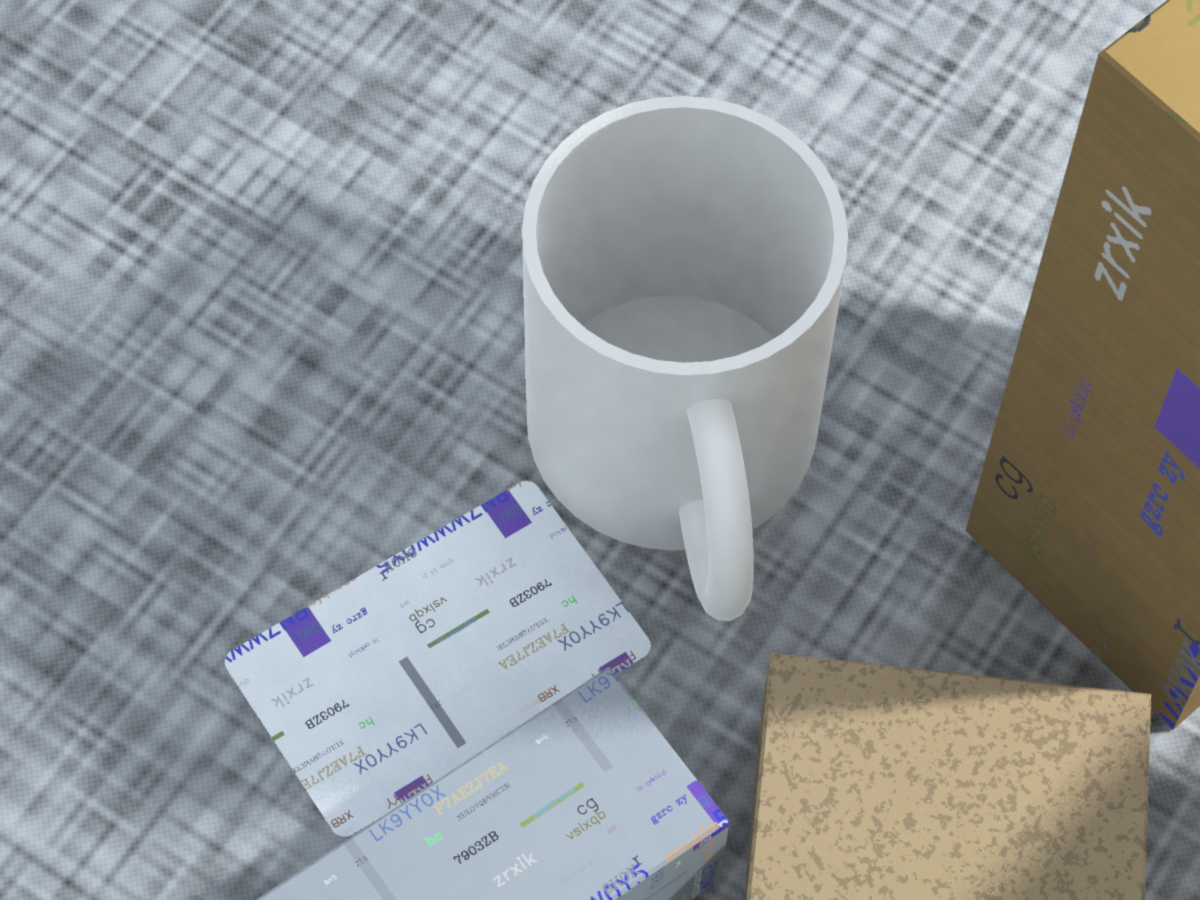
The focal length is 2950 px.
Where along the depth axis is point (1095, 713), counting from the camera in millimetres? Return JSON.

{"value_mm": 649}

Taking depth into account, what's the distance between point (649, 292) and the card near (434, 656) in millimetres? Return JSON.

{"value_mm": 108}

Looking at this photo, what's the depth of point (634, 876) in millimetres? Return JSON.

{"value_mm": 622}

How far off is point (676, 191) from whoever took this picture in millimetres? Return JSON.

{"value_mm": 685}

